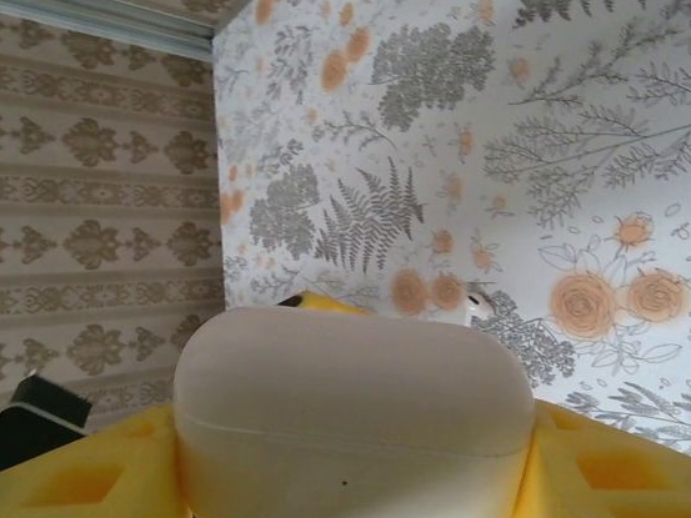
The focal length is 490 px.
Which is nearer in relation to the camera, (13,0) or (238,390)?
(238,390)

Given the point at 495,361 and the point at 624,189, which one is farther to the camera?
the point at 624,189

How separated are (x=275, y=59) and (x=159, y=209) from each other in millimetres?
291

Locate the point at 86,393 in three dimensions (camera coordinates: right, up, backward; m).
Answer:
(-0.342, -0.178, -0.643)

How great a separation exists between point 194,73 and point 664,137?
2.263ft

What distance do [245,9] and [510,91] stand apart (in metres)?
0.435

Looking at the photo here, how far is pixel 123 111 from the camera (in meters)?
0.693

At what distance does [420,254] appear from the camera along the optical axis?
0.406 meters

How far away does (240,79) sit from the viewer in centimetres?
64.4

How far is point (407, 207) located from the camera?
415 mm

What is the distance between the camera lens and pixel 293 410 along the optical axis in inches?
3.00

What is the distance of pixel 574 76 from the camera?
0.301 m

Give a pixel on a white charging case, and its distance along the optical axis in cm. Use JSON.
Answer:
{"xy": [350, 407], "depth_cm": 7.6}

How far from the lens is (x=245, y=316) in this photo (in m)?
0.086

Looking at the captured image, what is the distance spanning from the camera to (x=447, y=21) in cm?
37.5

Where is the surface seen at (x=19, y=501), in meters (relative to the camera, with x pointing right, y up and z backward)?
(-0.044, -0.033, -0.066)

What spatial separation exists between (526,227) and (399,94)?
0.168 meters
